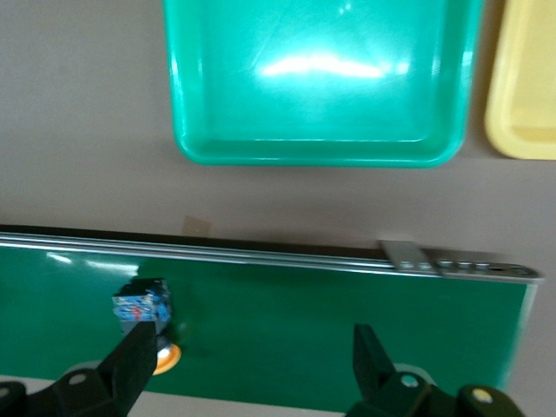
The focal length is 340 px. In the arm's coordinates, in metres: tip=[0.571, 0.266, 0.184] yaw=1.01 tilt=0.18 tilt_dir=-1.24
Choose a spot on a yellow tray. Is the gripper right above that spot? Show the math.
Yellow tray: pixel (519, 122)
Spot straight below the gripper: (288, 222)
Offset right in the picture: about 0.205 m
Offset up in the picture: about 0.097 m
Picture right, in the arm's axes = (cos(yaw), sin(yaw)) = (cos(1.01), sin(1.01)) = (0.532, 0.847)
Picture up, in the arm's axes = (-sin(yaw), cos(yaw)) = (-0.847, 0.532)
Move = offset right * picture right + offset up * picture up = 0.205 * (0.532, 0.847) + 0.097 * (-0.847, 0.532) = (0.027, 0.225) m
Goal = tip + move = (0.571, 0.266) + (0.027, 0.225) = (0.598, 0.491) m
Distance to move = sqrt(0.027^2 + 0.225^2) = 0.227 m
Lined up (within 0.02 m)? 0.227 >= 0.02, so no
